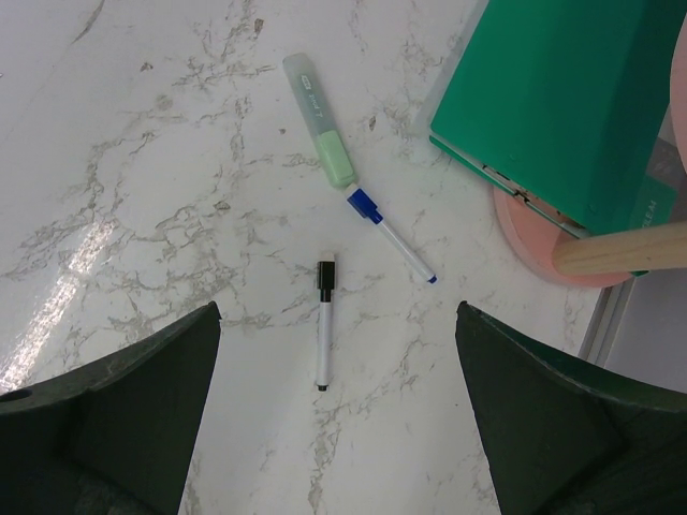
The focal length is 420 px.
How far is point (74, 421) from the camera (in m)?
0.070
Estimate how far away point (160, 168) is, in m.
0.331
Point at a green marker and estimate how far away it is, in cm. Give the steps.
Position in the image: (298, 69)
Opposite edges: (294, 55), (346, 187)
Span in pixels = sqrt((346 - 294)^2 + (187 - 55)^2) = 142 px
Actual span: about 12.2 cm
Depth = focal length * actual span / span in pixels = 420 * 12.2 / 142 = 36.1 cm
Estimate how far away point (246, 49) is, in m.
0.356
